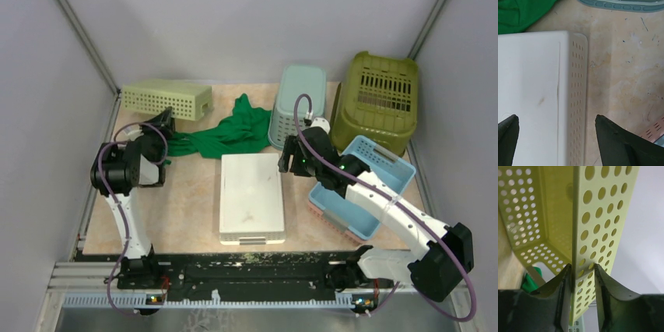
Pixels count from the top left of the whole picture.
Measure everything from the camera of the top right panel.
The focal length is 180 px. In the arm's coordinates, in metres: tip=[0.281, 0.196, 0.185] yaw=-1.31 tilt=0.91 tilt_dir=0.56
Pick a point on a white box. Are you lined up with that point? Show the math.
White box: pixel (513, 97)
Where the gripper would land if it went straight down: (592, 104)
Gap right in the image ≈ -0.104 m
Gap up in the image ≈ 0.012 m
Image right, in the arm's axes = (cos(yaw), sin(yaw)) = (cos(-1.31), sin(-1.31)) = (0.258, -0.966)
Image up, in the arm's axes = (-sin(yaw), cos(yaw)) = (0.966, 0.258)
Move = gap right × image right + gap up × image up = -0.104 × (0.258, -0.966) + 0.012 × (0.966, 0.258) = (-0.015, 0.104) m
Target = tip + move = (0.281, 0.196) + (-0.015, 0.104) = (0.266, 0.300) m
Distance to move = √((-0.015)² + 0.104²) = 0.105 m
Lined up (within 0.02 m)? 0.105 ≥ 0.02, so no
